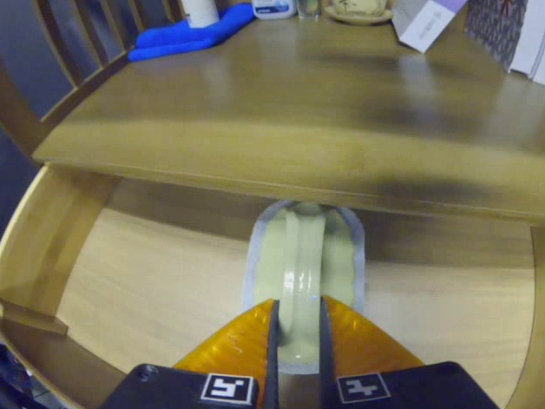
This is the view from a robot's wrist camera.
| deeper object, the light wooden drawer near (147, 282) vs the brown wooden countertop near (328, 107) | light wooden drawer |
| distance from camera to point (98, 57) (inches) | 9.8 |
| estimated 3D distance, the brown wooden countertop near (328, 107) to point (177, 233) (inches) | 7.8 |
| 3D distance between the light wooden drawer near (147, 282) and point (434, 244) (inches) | 10.6 |
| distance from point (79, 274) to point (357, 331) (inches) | 12.0 |
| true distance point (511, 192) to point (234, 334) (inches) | 6.3 |
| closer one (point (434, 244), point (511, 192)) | point (511, 192) |
